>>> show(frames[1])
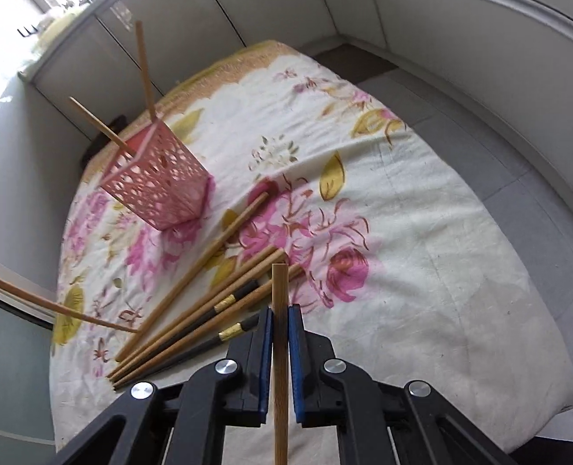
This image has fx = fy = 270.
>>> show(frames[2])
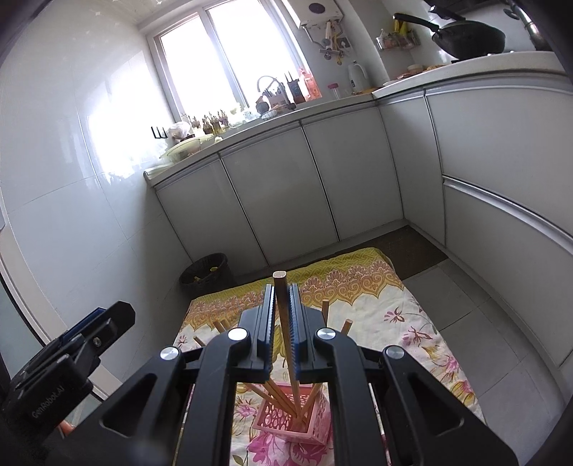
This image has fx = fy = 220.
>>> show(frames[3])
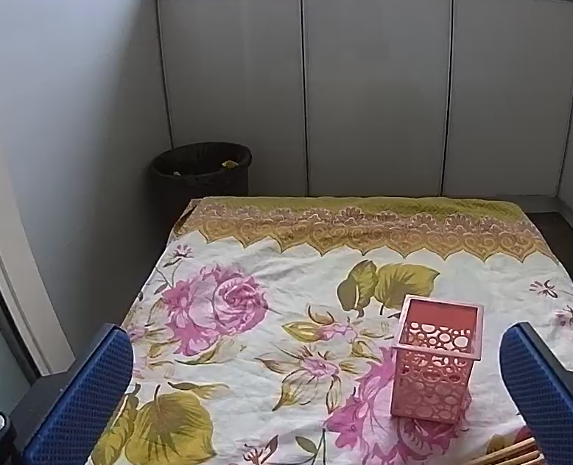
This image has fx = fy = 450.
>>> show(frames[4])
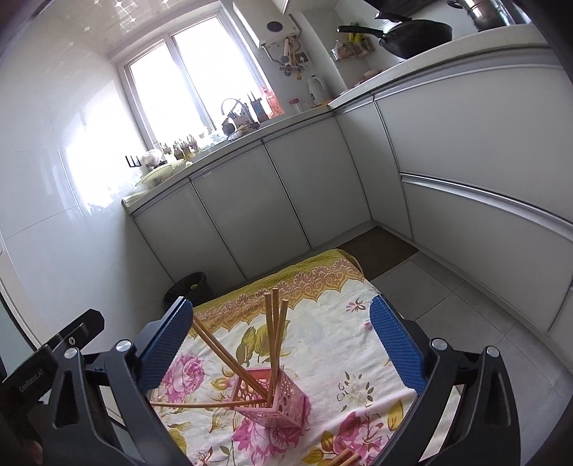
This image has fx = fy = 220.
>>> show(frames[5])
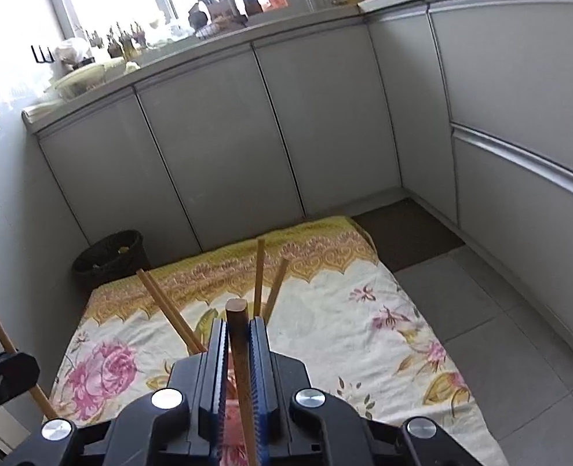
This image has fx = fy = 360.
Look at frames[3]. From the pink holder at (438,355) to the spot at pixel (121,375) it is 12 in.
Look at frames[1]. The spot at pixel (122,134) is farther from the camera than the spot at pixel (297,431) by 17 in.
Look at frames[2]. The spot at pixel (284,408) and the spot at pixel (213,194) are 38 in apart.
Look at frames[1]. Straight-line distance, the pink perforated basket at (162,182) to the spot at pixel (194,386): 9 in.
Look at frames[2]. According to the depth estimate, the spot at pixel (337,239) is 46 in from the camera.
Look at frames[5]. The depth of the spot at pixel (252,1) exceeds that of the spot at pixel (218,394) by 52 in.
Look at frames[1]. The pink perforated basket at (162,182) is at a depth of 10 in.
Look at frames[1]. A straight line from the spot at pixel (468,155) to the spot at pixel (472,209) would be 20 in long.
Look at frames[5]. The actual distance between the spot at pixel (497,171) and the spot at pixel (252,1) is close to 52 in.
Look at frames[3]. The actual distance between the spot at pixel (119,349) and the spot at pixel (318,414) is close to 14 in.
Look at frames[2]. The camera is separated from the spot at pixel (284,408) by 9 in.
